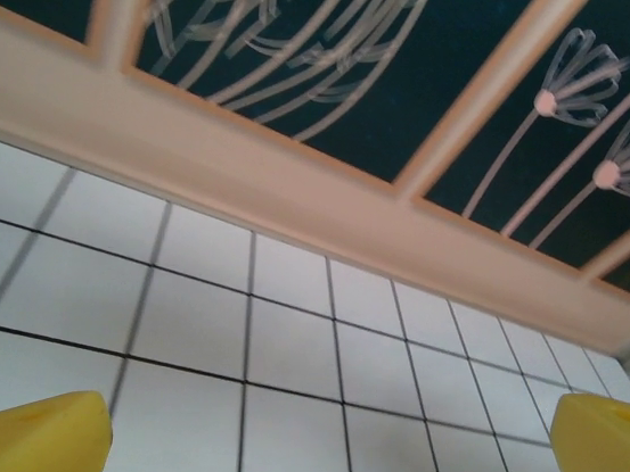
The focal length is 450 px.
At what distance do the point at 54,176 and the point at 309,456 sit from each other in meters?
0.358

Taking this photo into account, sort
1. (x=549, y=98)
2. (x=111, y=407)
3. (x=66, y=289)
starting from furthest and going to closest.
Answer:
1. (x=549, y=98)
2. (x=66, y=289)
3. (x=111, y=407)

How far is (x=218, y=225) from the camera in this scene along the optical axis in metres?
0.513

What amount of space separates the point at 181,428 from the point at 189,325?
3.68 inches

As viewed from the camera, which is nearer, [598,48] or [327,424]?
[327,424]

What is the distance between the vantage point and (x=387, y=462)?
1.316ft

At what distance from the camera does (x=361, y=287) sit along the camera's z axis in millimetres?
564

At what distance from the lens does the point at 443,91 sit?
47.3 cm

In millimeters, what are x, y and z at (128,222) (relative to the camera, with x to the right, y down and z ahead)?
(-186, -13, 452)

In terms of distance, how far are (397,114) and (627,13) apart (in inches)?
9.23

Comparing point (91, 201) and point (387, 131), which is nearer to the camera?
point (91, 201)

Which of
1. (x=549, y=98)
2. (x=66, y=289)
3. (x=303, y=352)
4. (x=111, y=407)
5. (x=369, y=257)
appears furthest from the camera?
(x=369, y=257)

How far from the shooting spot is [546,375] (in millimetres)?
630

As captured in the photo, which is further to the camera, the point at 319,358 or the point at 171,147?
the point at 171,147

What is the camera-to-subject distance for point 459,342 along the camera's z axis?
1.912 feet

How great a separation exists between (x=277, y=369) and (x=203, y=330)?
3.03 inches

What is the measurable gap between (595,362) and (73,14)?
33.89 inches

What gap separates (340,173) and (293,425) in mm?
285

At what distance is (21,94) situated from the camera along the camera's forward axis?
0.454 metres

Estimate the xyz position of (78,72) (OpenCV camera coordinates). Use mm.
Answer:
(-229, -159, 443)

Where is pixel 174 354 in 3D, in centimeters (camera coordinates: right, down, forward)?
(-11.7, 9.9, 37.6)

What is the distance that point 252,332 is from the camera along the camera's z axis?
16.97 inches

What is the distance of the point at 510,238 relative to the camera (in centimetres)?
61.5
